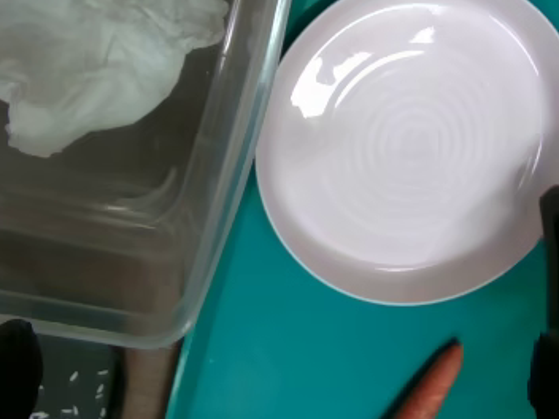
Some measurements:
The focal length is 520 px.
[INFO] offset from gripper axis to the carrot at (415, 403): 8 cm right; 21 cm down
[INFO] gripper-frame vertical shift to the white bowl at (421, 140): 5 cm down
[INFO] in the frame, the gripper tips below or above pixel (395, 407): above
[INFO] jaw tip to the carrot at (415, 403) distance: 27 cm
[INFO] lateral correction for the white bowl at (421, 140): right
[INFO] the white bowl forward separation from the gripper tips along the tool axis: 20 cm
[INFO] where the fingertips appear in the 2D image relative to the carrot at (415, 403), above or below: above
